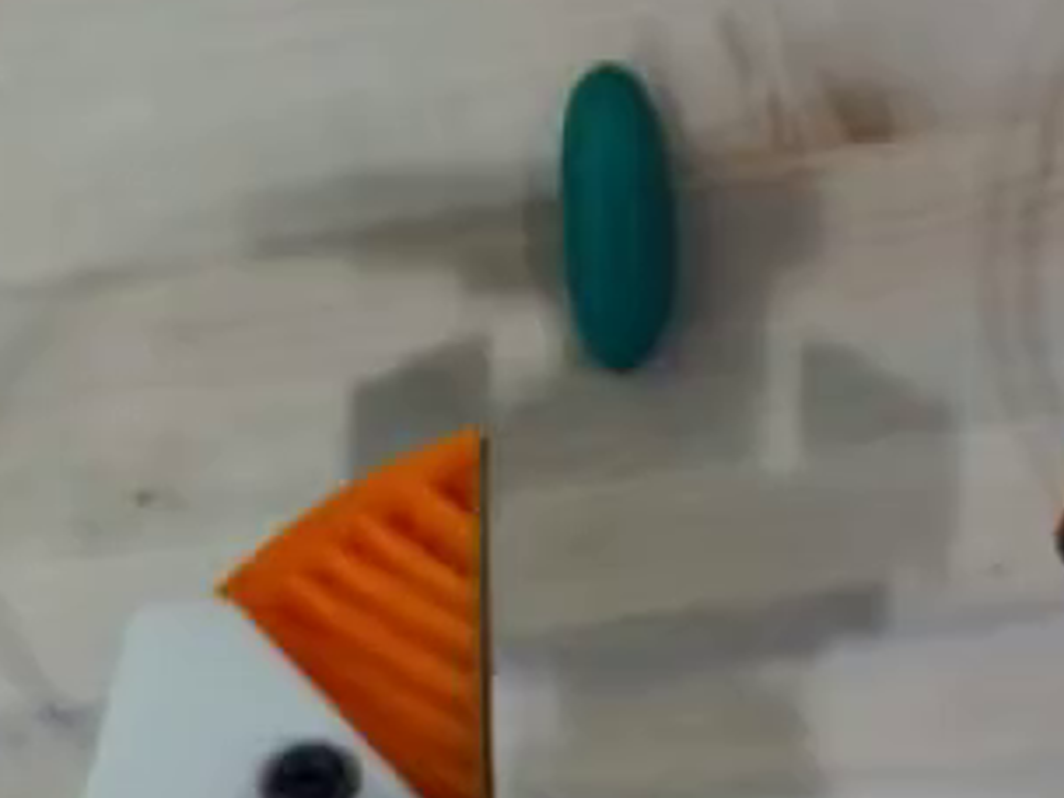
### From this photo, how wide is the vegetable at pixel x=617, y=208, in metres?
Maybe 0.036 m.

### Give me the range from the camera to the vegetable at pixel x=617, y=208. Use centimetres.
37.6 cm from the camera.

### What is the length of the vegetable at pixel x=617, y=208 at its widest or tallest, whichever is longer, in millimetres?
Around 89 mm long.

